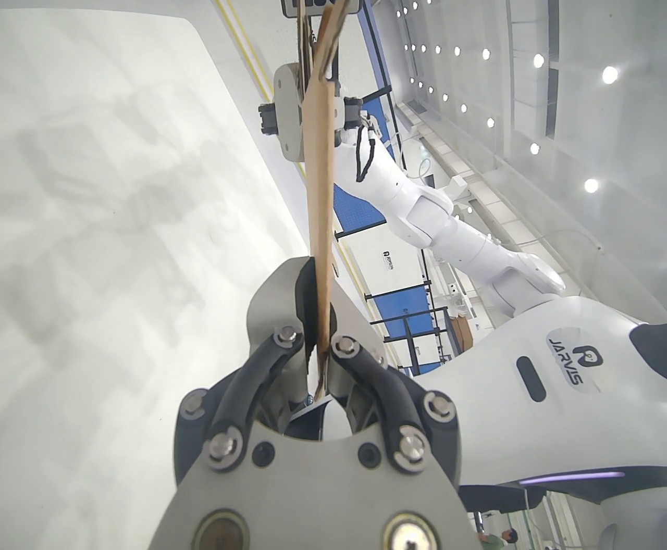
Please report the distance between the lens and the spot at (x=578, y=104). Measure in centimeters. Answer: 278.6 centimeters, roughly.
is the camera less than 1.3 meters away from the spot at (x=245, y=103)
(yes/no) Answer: No.
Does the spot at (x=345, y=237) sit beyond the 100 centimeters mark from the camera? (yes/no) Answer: Yes.
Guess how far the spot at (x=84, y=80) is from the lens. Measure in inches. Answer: Estimated at 9.1 inches.
